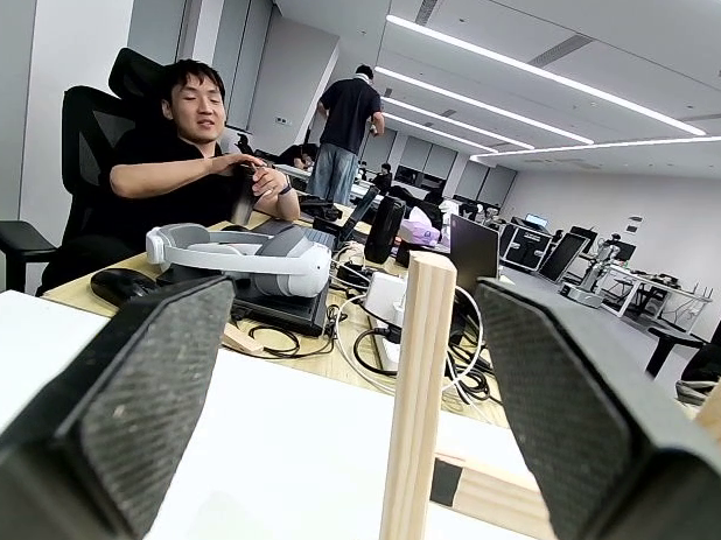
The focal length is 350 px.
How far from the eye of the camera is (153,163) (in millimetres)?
926

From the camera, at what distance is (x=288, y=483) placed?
0.285m

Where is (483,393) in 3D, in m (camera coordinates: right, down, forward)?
(0.189, 0.190, 0.543)

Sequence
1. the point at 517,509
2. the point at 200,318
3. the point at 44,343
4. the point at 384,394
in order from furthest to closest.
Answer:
1. the point at 384,394
2. the point at 44,343
3. the point at 517,509
4. the point at 200,318

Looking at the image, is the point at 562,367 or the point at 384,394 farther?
the point at 384,394

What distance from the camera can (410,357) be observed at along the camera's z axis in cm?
16.1

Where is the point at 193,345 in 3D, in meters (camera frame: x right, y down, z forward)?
(-0.036, 0.016, 0.074)

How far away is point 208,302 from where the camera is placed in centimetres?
8.1

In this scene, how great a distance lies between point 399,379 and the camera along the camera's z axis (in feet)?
0.542

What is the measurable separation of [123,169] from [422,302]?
1.010 metres

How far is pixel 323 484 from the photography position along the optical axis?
294 mm

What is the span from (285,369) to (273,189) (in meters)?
0.716

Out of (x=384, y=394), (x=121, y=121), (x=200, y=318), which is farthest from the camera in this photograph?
(x=121, y=121)

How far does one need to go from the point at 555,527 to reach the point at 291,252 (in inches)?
19.91

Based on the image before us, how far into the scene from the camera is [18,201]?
3.738ft

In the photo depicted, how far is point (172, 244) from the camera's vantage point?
530 mm

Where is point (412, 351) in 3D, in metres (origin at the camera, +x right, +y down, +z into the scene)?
(0.024, 0.037, 0.161)

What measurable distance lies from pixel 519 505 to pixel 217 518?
200 mm

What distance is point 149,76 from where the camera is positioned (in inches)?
39.69

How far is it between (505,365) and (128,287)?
0.501 m

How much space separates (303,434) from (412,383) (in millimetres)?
224

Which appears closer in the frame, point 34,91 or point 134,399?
point 134,399

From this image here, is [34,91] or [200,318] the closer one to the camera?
[200,318]
